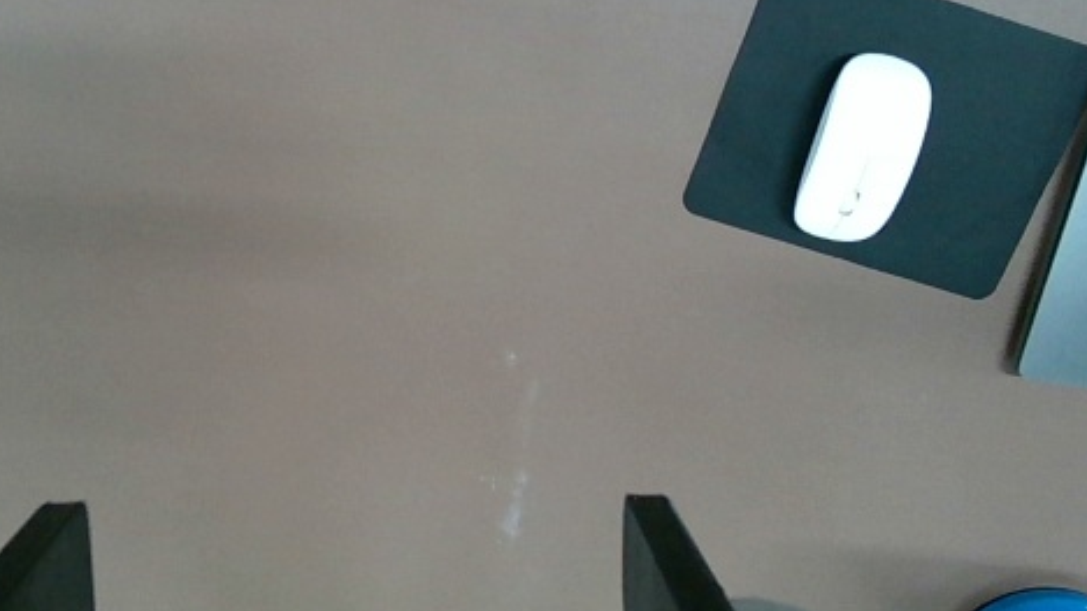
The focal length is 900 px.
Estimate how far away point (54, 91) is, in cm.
53.5
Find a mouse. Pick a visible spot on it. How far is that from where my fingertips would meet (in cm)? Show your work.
Where the fingertips would meet: at (361, 515), depth ~ 16.4 cm
Mouse: at (872, 124), depth ~ 50.0 cm
Forward = object depth - fingertip depth = 50.0 - 16.4 = 33.6 cm
Right of the fingertips ~ 26.4 cm
Down from the fingertips ~ -9.1 cm
Total distance = sqrt(forward**2 + right**2 + down**2) = sqrt(33.6**2 + 26.4**2 + (-9.1)**2) = 43.7 cm
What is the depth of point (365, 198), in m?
0.547
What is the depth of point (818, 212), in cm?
52.0
